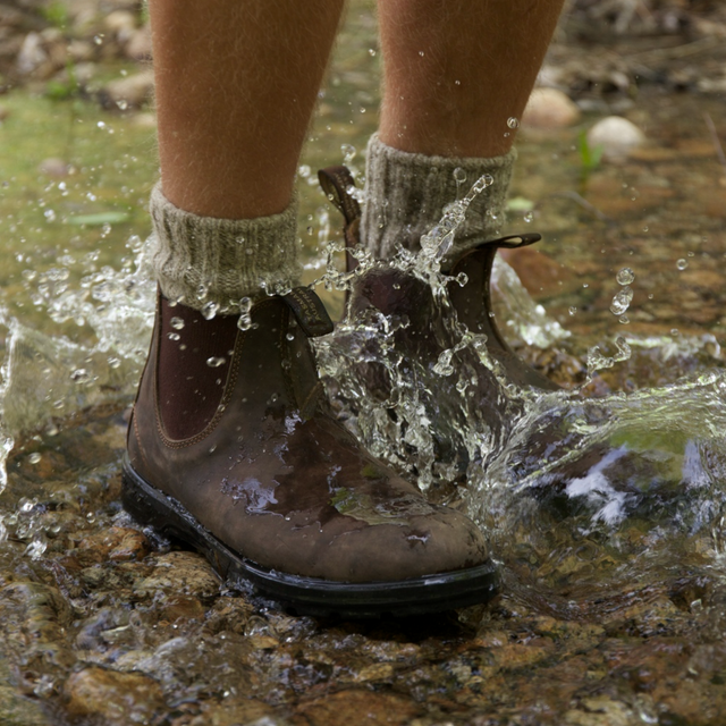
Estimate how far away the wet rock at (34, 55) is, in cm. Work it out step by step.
Edge pixels: (31, 31), (31, 72)
Actual size ≈ 6.5 cm
Size in pixels = 72 - 31 = 41 px
Focal length ≈ 3400 px
Depth = focal length × actual size / size in pixels = 3400 × 6.5 / 41 = 539.0 cm
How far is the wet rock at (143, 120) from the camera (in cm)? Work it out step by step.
Edge pixels: (132, 120), (156, 120)
Actual size ≈ 3.1 cm
Size in pixels = 156 - 132 = 24 px
Depth = focal length × actual size / size in pixels = 3400 × 3.1 / 24 = 439.2 cm
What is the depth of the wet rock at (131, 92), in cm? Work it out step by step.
Edge pixels: (104, 90), (153, 75)
Actual size ≈ 7.3 cm
Size in pixels = √((153 - 104)² + (90 - 75)²) = 51 px
Depth = focal length × actual size / size in pixels = 3400 × 7.3 / 51 = 486.7 cm
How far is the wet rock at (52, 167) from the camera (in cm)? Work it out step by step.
Edge pixels: (38, 167), (70, 167)
Actual size ≈ 3.6 cm
Size in pixels = 70 - 38 = 32 px
Depth = focal length × actual size / size in pixels = 3400 × 3.6 / 32 = 382.5 cm
